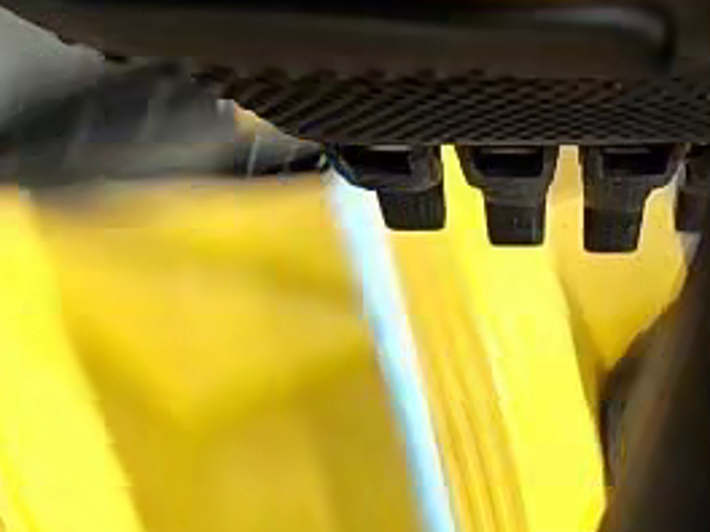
Q1. How far away does the surface at column 375, row 60 sit from the point where this was shot? Reply in plain English.
A1. The distance between the lens and the surface at column 375, row 60 is 7.0 cm.

Q2. Distance from camera to the surface at column 437, row 33: does it exceed 9 cm?
A2. no

Q3. Tell me how far into the scene the surface at column 700, row 323 sits, measured from the camera. Reply in plain English.
A3. The camera depth at the surface at column 700, row 323 is 7.1 cm.

Q4. the depth at the surface at column 100, row 17? Reply in plain English.
A4. From the lens, the surface at column 100, row 17 is about 6.9 cm away.

